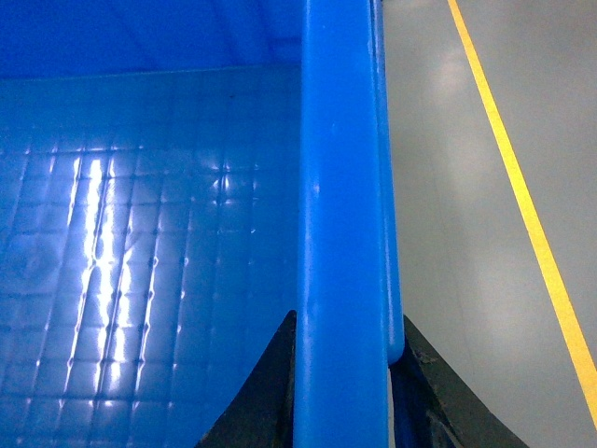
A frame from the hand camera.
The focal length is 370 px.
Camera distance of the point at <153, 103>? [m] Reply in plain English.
Roughly 0.272 metres from the viewpoint.
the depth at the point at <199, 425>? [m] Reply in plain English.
The point at <199, 425> sits about 0.207 metres away.
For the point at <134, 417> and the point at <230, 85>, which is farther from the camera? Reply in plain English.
The point at <230, 85> is further away.
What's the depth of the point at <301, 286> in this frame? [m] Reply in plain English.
It's about 0.069 metres away.
